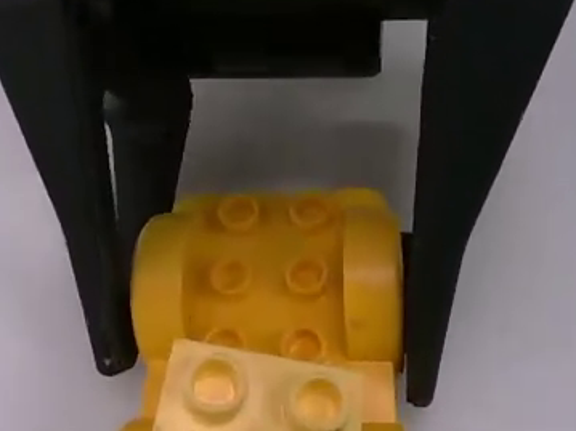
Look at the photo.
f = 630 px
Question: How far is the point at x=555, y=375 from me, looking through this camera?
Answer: The point at x=555, y=375 sits about 5.5 in away.

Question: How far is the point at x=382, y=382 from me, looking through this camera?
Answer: The point at x=382, y=382 sits about 4.4 in away.

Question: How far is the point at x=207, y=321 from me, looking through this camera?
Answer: The point at x=207, y=321 sits about 4.5 in away.

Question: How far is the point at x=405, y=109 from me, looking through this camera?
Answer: The point at x=405, y=109 sits about 7.3 in away.

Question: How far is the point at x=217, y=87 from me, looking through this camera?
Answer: The point at x=217, y=87 sits about 7.7 in away.

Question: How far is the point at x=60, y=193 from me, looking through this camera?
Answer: The point at x=60, y=193 sits about 4.7 in away.

